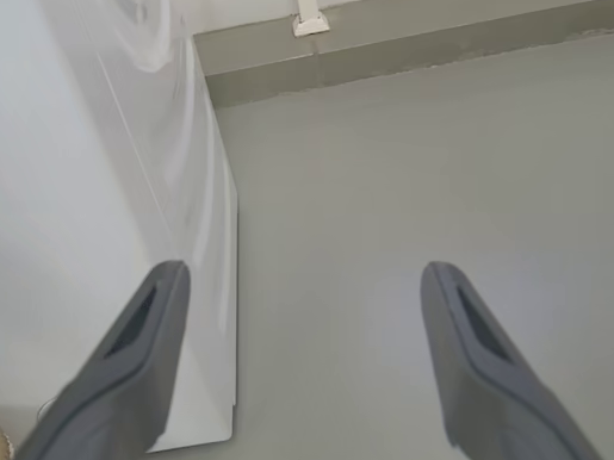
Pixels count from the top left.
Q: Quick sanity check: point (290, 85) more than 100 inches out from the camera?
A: no
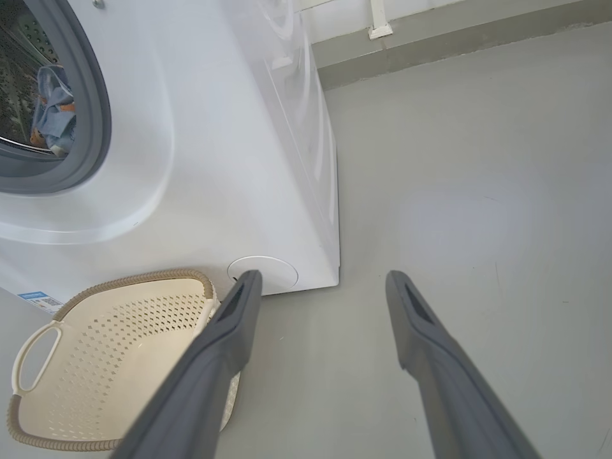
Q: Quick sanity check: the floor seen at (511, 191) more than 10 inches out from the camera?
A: yes
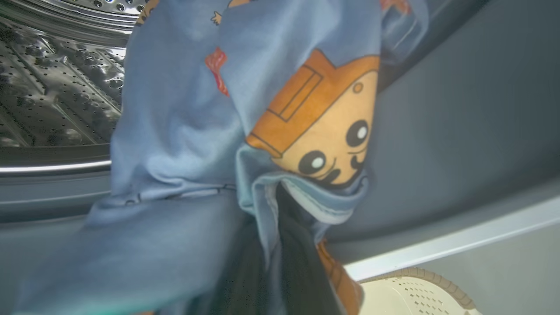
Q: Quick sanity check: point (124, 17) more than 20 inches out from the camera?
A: no
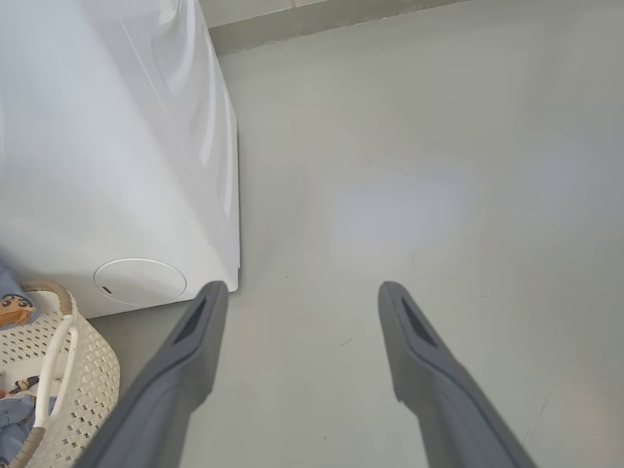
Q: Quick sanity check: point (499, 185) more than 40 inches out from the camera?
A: no
